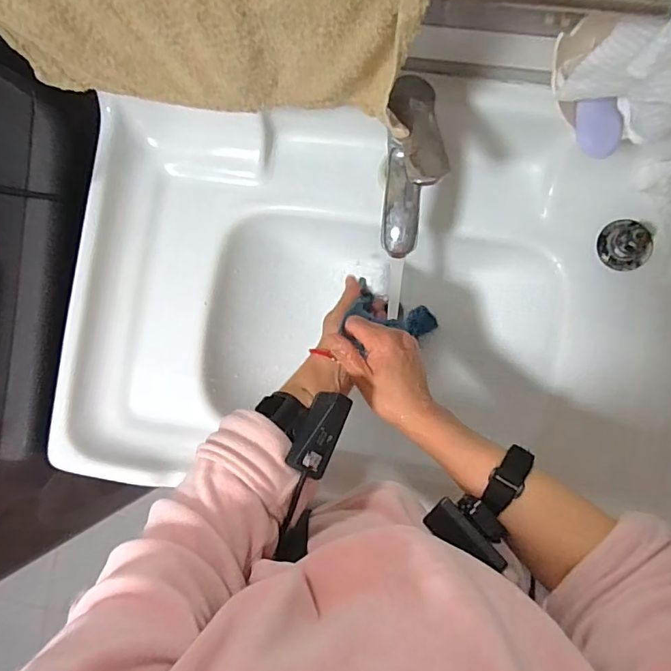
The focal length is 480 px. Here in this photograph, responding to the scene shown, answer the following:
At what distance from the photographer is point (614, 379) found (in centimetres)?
53.2

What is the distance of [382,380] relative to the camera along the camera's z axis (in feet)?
1.448

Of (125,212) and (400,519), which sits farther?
(125,212)

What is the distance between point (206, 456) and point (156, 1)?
31.6cm

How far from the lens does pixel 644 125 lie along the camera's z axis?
359mm

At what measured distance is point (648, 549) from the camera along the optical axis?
12.92 inches

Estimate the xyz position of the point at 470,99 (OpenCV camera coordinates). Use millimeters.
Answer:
(147, -255, 526)

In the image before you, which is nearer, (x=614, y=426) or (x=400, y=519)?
(x=400, y=519)

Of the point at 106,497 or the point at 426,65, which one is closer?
the point at 426,65

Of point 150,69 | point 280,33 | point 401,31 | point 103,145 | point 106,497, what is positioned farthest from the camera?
point 106,497

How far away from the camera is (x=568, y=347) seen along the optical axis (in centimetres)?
55.6

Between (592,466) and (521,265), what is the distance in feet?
0.812

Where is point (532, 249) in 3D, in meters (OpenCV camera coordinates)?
(0.239, -0.104, 0.579)

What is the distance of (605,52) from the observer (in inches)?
12.71

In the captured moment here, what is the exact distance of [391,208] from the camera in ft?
1.523

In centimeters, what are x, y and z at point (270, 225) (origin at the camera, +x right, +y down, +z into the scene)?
(-8.5, -14.3, 63.4)

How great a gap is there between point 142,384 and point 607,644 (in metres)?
0.535

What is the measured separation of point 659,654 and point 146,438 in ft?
1.790

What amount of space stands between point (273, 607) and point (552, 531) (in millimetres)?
221

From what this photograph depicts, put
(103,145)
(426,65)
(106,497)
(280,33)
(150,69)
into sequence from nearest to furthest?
(280,33), (150,69), (426,65), (103,145), (106,497)

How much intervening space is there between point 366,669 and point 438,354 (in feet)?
1.591

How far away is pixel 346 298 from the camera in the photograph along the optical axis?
0.530 meters

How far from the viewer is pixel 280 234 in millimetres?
646
